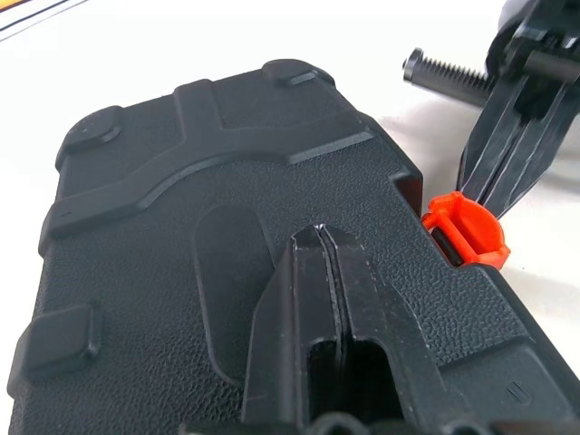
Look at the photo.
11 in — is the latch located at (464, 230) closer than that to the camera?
Yes
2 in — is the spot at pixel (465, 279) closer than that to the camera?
No
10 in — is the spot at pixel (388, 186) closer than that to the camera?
Yes
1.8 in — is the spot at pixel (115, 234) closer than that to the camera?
No
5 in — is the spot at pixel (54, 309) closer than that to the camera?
Yes
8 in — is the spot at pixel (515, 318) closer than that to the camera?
Yes
